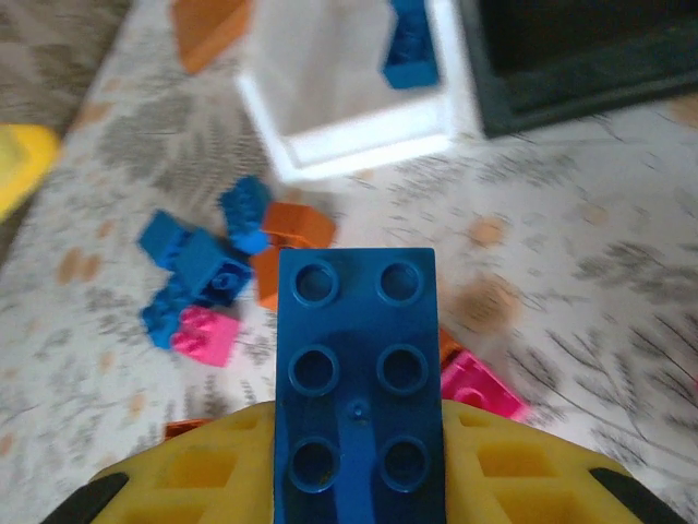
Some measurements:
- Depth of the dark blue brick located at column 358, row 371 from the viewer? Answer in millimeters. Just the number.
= 84
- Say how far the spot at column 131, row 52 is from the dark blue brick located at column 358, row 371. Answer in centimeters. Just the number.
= 58.2
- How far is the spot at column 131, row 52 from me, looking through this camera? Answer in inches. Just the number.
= 20.4
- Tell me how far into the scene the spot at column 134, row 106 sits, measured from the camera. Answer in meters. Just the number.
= 0.463
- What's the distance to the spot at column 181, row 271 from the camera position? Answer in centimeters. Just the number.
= 27.6
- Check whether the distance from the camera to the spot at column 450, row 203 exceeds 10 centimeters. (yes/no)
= Yes.
